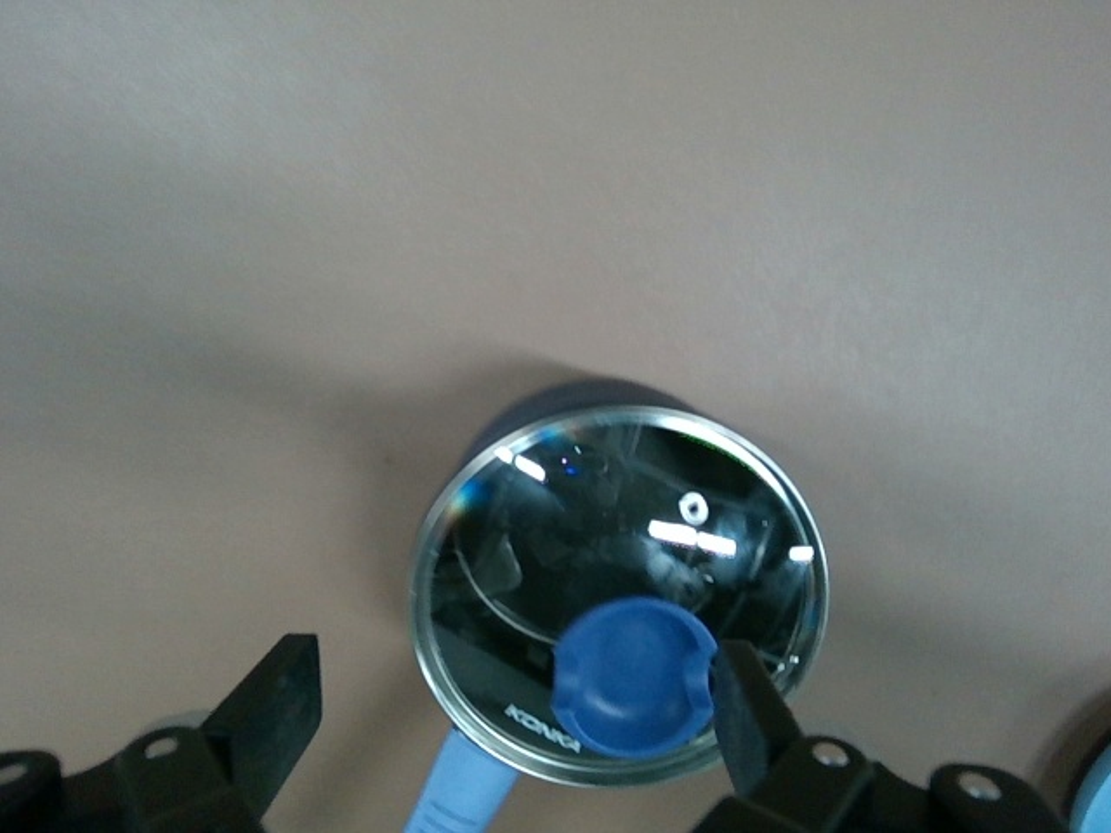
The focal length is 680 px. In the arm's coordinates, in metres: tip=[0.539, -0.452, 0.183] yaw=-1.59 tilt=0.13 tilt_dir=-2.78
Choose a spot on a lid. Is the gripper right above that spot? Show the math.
Lid: pixel (596, 504)
Going straight down, the gripper lands at: (521, 508)
Offset right in the image: about 0.032 m
Offset up in the image: about 0.000 m
Image right, in the arm's axes = (cos(yaw), sin(yaw)) = (cos(-1.59), sin(-1.59)) = (-0.019, -1.000)
Image up, in the arm's axes = (-sin(yaw), cos(yaw)) = (1.000, -0.019)
Move = offset right * image right + offset up * image up = 0.032 * (-0.019, -1.000) + 0.000 * (1.000, -0.019) = (-0.001, -0.032) m
New position = tip + move = (0.539, -0.452) + (-0.001, -0.032) = (0.538, -0.484) m
Length of the move = sqrt((-0.001)^2 + (-0.032)^2) = 0.032 m
Lined up (within 0.02 m)? 0.032 >= 0.02, so no
